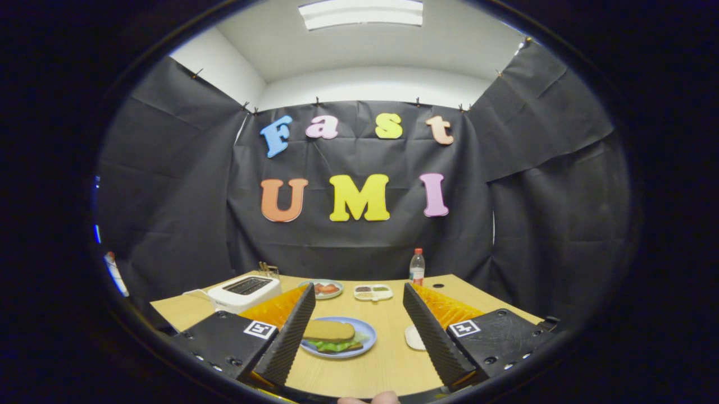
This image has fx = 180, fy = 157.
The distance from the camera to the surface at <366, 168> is 111.6 cm.
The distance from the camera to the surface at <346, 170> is 111.2 cm.
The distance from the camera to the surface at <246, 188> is 102.7 cm.
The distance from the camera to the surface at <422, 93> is 119.9 cm.
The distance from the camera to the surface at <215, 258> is 79.1 cm.
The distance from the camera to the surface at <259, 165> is 109.5 cm.
